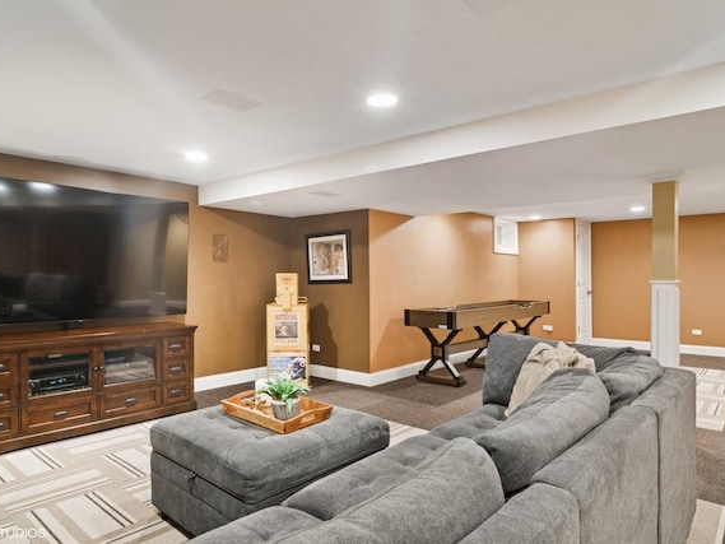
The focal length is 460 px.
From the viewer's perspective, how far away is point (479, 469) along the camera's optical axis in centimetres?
113

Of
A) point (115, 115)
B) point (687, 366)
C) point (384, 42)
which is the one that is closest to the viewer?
point (384, 42)

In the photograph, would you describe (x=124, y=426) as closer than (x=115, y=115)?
No

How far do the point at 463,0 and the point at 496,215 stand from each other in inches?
249

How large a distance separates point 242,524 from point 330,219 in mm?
4646

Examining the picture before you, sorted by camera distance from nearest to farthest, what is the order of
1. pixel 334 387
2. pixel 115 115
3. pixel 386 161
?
pixel 115 115 → pixel 386 161 → pixel 334 387

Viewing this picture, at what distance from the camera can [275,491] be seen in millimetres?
2023

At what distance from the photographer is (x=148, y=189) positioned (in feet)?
15.5

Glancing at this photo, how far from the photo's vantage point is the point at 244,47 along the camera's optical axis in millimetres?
2129

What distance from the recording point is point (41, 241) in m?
3.81

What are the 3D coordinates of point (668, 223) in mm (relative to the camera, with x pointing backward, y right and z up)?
(-3868, 2494, 396)

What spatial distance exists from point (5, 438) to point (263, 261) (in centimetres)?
316

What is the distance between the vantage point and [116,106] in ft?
9.18

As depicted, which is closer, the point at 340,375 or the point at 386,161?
the point at 386,161

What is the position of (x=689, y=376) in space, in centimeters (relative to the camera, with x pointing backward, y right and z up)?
(-234, 162, -52)

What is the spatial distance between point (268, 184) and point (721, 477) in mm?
4100

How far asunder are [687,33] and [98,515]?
3.71 meters

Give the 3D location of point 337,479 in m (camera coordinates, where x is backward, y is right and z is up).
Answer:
(-1.69, -0.09, -0.76)

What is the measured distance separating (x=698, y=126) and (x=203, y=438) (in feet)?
10.3

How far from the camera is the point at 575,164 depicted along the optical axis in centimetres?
348

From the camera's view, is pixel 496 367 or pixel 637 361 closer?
pixel 637 361

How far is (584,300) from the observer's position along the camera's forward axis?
8227 millimetres

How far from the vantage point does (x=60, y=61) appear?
2.22 m
